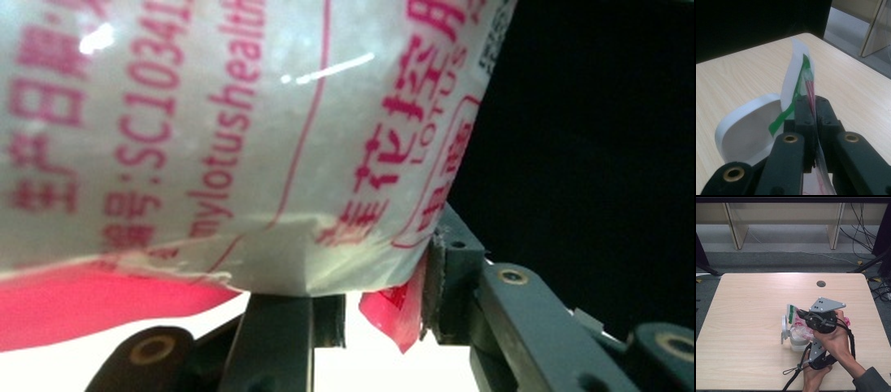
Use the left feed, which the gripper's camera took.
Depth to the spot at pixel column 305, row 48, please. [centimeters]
4.2 centimeters

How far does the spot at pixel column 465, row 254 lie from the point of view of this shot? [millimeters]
74 millimeters

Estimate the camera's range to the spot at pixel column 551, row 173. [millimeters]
251 millimeters

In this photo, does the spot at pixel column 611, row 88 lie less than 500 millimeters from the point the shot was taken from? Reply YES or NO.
YES

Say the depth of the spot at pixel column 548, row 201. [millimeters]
254 millimeters

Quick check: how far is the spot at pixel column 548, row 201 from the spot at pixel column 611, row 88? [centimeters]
8.2 centimeters

